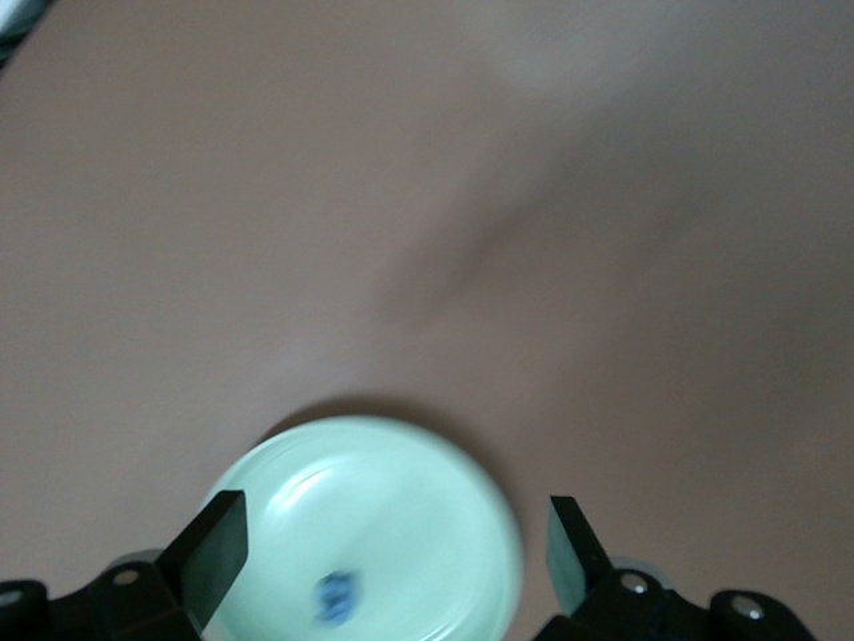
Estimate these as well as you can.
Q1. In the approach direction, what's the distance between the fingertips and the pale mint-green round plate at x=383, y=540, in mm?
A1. 163 millimeters

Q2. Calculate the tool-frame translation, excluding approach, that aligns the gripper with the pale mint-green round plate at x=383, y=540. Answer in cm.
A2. 2.1 centimeters to the left; 9.1 centimeters down

